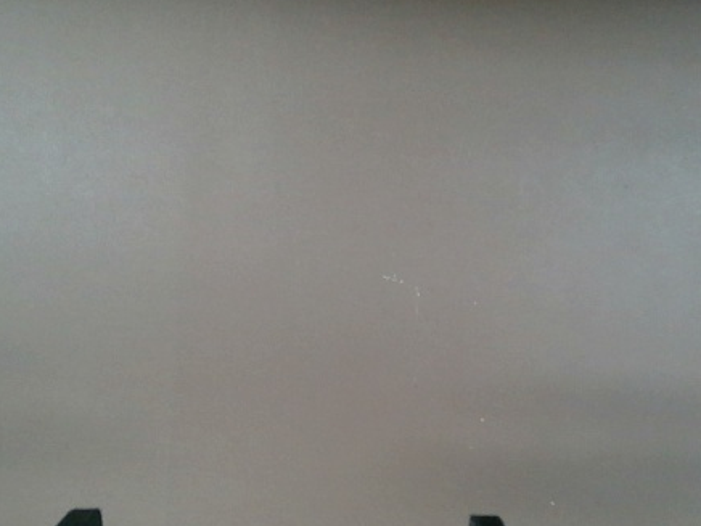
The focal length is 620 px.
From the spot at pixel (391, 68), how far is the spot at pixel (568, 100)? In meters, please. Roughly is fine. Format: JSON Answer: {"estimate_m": 0.15}
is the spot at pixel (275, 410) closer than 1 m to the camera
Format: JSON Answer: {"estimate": true}
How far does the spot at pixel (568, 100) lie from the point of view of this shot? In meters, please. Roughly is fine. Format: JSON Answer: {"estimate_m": 0.55}
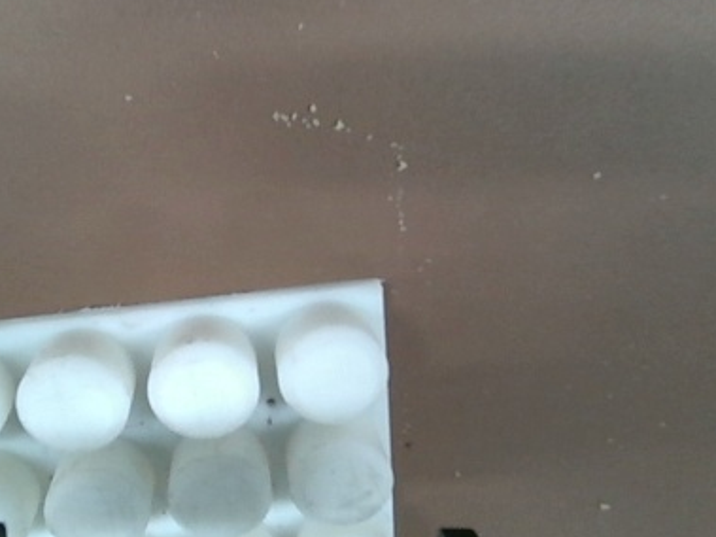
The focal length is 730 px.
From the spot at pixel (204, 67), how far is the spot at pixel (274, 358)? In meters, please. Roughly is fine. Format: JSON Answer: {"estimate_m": 0.08}
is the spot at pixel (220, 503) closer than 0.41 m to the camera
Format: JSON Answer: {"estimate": true}
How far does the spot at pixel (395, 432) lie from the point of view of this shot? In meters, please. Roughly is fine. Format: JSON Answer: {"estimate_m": 0.21}
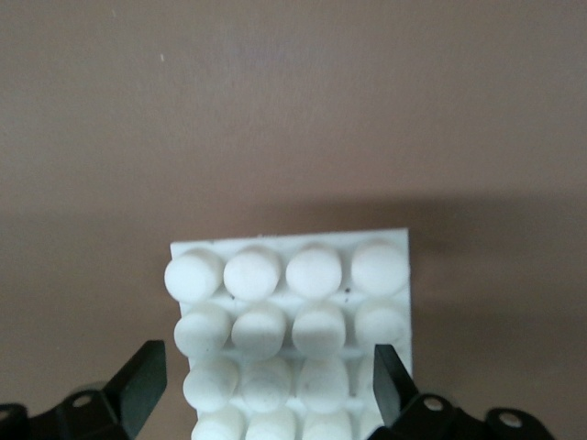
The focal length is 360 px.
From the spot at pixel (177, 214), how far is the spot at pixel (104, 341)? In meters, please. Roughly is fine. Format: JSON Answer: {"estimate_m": 0.10}
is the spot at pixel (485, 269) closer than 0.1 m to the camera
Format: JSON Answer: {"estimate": false}
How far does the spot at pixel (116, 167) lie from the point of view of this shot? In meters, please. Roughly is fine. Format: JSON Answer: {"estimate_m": 0.20}
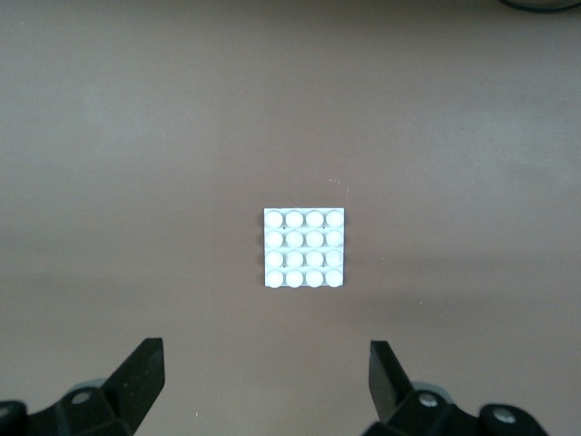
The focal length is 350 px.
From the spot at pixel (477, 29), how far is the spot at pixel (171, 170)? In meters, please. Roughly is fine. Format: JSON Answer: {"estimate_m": 0.52}
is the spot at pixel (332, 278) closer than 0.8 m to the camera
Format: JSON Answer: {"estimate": true}
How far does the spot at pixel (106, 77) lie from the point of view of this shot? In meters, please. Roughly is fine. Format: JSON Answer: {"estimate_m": 0.53}
